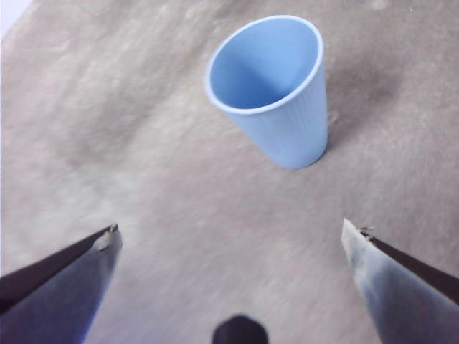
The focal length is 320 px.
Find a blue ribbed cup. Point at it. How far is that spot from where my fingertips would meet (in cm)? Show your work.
Where the fingertips would meet: pixel (234, 233), depth ≈ 13.4 cm
Blue ribbed cup: pixel (265, 75), depth ≈ 27.6 cm
Ahead = object depth − fingertip depth = 27.6 − 13.4 = 14.2 cm
Right of the fingertips ≈ 2.6 cm
Down from the fingertips ≈ -10.7 cm
Distance = √(ahead² + right² + down²) = √(14.2² + 2.6² + (-10.7)²) = 18.0 cm
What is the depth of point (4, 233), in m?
0.416
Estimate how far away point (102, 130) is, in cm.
43.1
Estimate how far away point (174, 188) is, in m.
0.340
